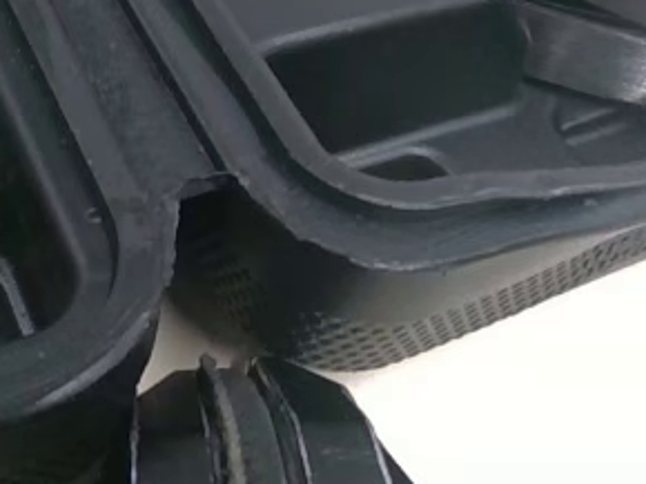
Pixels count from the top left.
Q: Between the spot at pixel (301, 157) and the spot at pixel (32, 190), how far is it (cm)? Reply in plain English.
A: It comes to 2.6 cm.
Q: Between the spot at pixel (500, 7) and the spot at pixel (259, 230), what's closest to the camera? Reply in plain English.
A: That would be the spot at pixel (259, 230).
Q: Which one is deeper in the image, the spot at pixel (531, 471) or the spot at pixel (32, 190)? Reply in plain English.
A: The spot at pixel (531, 471).
Q: Depth of the spot at pixel (272, 456) from the viewer (cm)? Reply in plain English.
A: It's 7.2 cm away.
